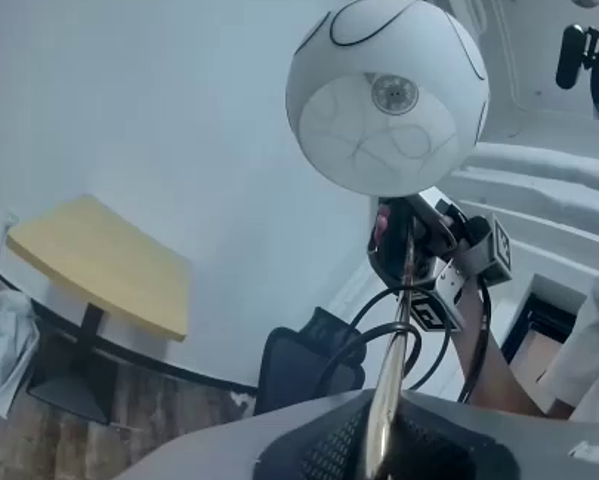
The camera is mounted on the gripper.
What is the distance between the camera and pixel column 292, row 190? About 4.4 feet.
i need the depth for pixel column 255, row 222 The depth is 4.2 feet.
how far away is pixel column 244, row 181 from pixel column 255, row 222 0.8 feet or so.
